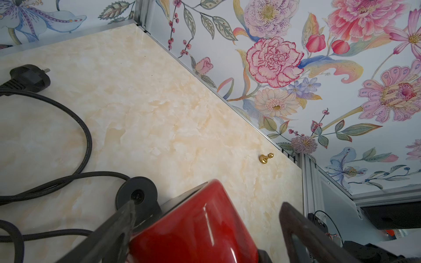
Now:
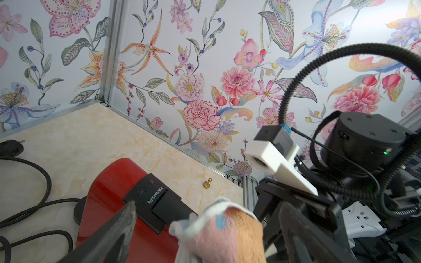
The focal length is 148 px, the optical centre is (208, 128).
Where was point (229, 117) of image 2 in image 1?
[317, 73]
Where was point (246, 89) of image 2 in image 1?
[375, 25]
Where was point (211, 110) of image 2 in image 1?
[291, 57]
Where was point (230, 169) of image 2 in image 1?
[285, 141]
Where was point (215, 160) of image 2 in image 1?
[269, 128]
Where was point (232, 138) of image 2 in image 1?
[308, 104]
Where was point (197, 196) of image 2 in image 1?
[253, 173]
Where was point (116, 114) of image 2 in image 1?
[156, 44]
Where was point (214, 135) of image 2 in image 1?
[281, 96]
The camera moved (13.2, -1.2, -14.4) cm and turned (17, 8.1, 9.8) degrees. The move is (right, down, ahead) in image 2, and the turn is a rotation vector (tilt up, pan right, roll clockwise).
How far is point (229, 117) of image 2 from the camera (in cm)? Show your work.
Match in image 1: (317, 73)
Lens distortion: small
With the camera's turn undone = (317, 73) rotated by (-17, -8.1, -9.8) degrees = (276, 108)
Shift in x = 276 - 229 = 47 px
Pixels from centre = 276 - 208 = 68 px
Depth = (focal length · move right - pixels from centre · move ahead) / shift = (148 · 13.2 - 68 · (-14.4)) / 47 = (1953.6 - (-979.2)) / 47 = 2932.8 / 47 = 62.4 cm
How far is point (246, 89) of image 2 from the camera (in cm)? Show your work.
Match in image 1: (375, 25)
Lens distortion: small, but non-square pixels can throw off triangulation
Depth ≈ 55.8 cm
